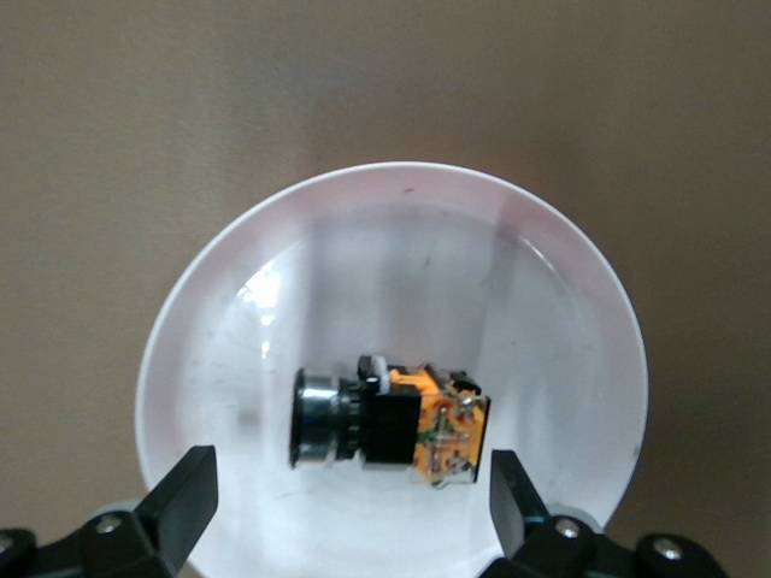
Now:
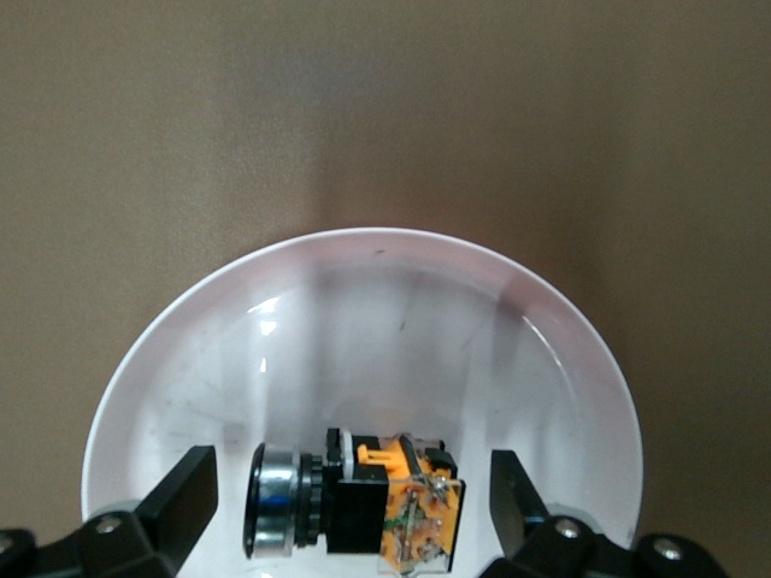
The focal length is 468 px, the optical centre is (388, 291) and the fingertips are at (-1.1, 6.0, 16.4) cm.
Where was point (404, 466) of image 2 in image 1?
[432, 386]
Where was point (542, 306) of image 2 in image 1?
[553, 238]
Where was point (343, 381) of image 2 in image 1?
[374, 313]
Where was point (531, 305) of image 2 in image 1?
[543, 237]
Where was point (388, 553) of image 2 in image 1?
[420, 464]
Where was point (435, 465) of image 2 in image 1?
[460, 387]
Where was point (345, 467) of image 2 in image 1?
[381, 382]
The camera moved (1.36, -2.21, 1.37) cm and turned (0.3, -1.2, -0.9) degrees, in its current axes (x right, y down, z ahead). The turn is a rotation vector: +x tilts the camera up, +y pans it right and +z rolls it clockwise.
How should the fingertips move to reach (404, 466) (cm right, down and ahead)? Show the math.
In image 1: (432, 386)
Lens distortion: small
Corrected for the turn = (432, 386) rotated by (-0.3, 1.2, 0.9) degrees = (440, 390)
Parallax in y = 390 − 466 = -76 px
Pixels from centre = 390 − 291 = 99 px
Depth = (focal length × move down − pixels from centre × move ahead) / parallax = (468 × (-2.21) − 99 × 1.37) / (-76) = (-1034.28 − 135.63) / (-76) = -1169.91 / (-76) = 15.4 cm
Right of the camera = (x − centre x) × depth / focal length = (404 − 388) × 15.4 / 468 = 0.5 cm
Down from the camera = (y − centre y) × depth / focal length = (466 − 291) × 15.4 / 468 = 5.8 cm
From the fingertips = (right, down, depth) − fingertips = (0.5, 5.8, 15.4) − (-1.1, 6.0, 16.4) = (1.6, -0.2, -1.0) cm
Is that point where the fingertips would close? yes
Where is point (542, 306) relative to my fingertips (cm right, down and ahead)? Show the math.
In image 1: (553, 238)
Lens distortion: small
Corrected for the turn = (553, 238) rotated by (-0.3, 1.2, 0.9) degrees = (565, 243)
Parallax in y = 243 − 306 = -63 px
Pixels from centre = 243 − 291 = -48 px
Depth = (focal length × move down − pixels from centre × move ahead) / parallax = (468 × (-2.21) − (-48) × 1.37) / (-63) = (-1034.28 − (-65.76)) / (-63) = -968.52 / (-63) = 15.4 cm
Right of the camera = (x − centre x) × depth / focal length = (542 − 388) × 15.4 / 468 = 5.1 cm
Down from the camera = (y − centre y) × depth / focal length = (306 − 291) × 15.4 / 468 = 0.5 cm
From the fingertips = (right, down, depth) − fingertips = (5.1, 0.5, 15.4) − (-1.1, 6.0, 16.4) = (6.2, -5.5, -1.0) cm
Is that point where the fingertips would close? no
